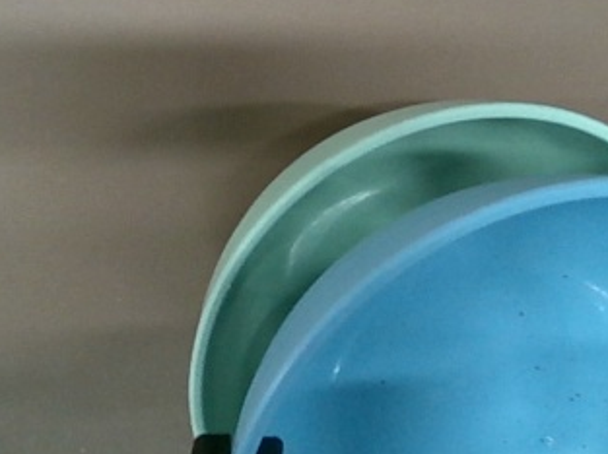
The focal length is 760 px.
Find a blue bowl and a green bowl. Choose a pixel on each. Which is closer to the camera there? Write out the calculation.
Blue bowl: pixel (587, 406), depth ≈ 17.2 cm
Green bowl: pixel (327, 241), depth ≈ 20.8 cm
Compare the depths: 17.2 < 20.8
Closer: blue bowl
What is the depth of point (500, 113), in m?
0.189
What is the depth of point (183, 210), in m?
0.217
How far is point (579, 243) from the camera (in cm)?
16.2
